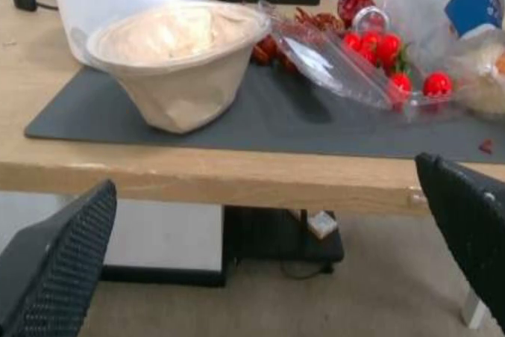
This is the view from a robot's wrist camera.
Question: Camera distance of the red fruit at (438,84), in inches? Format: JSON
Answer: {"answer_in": 14.6}

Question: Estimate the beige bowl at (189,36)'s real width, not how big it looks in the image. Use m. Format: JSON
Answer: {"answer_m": 0.132}

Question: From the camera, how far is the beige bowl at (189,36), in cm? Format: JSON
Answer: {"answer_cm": 39.4}

